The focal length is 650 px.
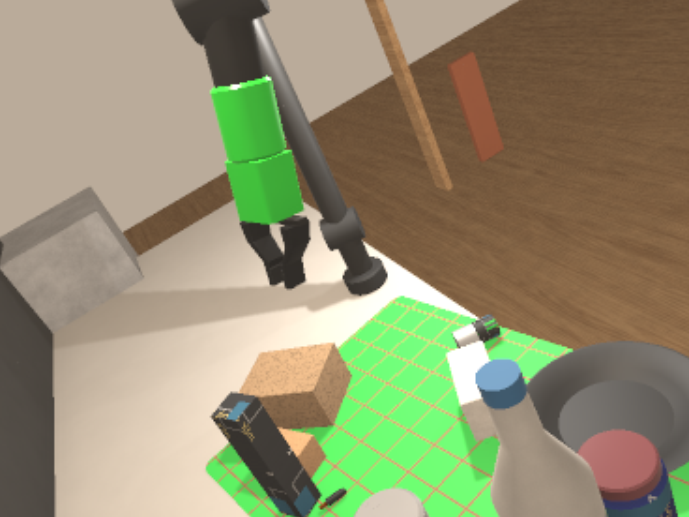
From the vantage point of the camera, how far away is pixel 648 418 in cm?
70.5

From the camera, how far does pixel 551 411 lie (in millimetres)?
763

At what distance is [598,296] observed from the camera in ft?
7.13

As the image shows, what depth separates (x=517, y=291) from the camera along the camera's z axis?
237.5 centimetres

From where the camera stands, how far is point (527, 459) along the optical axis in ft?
1.44

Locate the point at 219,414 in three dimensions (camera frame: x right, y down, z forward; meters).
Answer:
(-0.140, 0.176, 0.724)

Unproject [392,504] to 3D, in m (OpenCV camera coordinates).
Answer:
(0.046, 0.235, 0.611)

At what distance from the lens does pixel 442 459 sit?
0.78 m

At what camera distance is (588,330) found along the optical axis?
2.06 m

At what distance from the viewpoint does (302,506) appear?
2.556 feet

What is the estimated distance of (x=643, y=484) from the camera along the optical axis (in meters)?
0.50

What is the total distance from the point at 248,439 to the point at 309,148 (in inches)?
20.50

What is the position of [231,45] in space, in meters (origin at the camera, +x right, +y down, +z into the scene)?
(-0.092, -0.171, 0.535)
